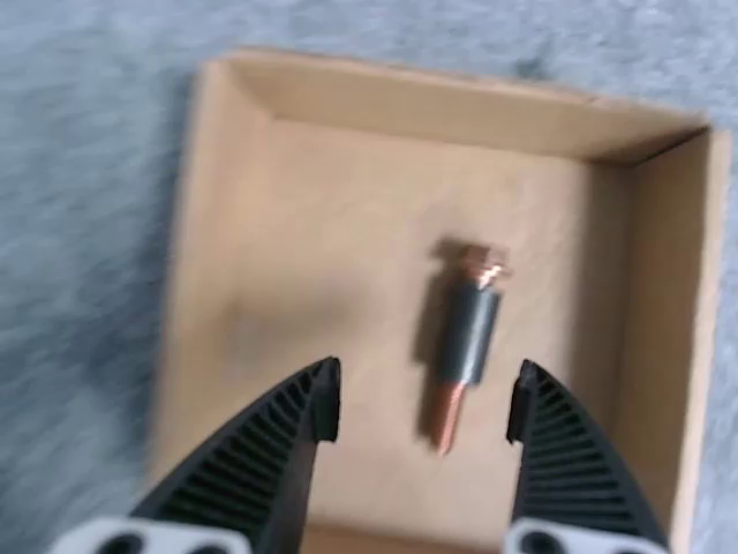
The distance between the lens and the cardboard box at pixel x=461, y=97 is 160 mm.
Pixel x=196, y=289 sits 163 mm from the camera.
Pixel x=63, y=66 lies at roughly 200 mm from the camera.
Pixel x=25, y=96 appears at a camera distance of 199 mm.
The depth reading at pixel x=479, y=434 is 187 mm.
